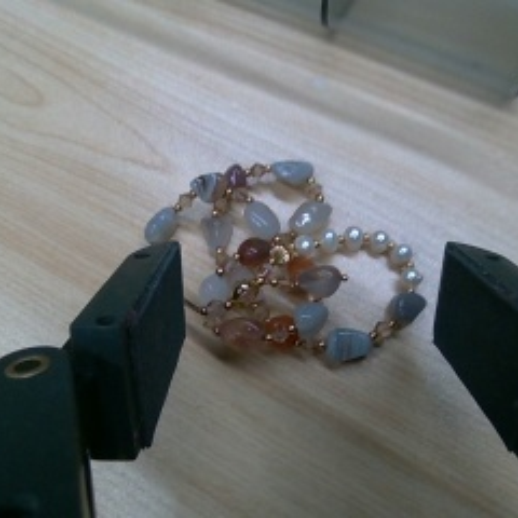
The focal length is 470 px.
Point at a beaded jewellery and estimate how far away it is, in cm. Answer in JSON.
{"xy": [273, 262], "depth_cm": 12.0}
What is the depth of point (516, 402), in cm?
7.3
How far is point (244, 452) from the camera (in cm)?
10.8
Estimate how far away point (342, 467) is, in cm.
10.7
